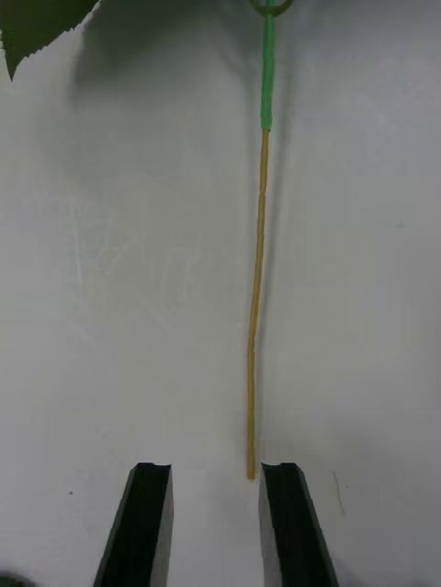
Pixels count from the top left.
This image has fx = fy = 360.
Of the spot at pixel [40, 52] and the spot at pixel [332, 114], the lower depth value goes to the spot at pixel [332, 114].
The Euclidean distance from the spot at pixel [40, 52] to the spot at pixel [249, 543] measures 23.9cm.
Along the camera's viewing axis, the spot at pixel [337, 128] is 14.5cm out.
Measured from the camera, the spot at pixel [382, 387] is 13.7cm away.
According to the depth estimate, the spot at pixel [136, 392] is 15.5cm from the camera.
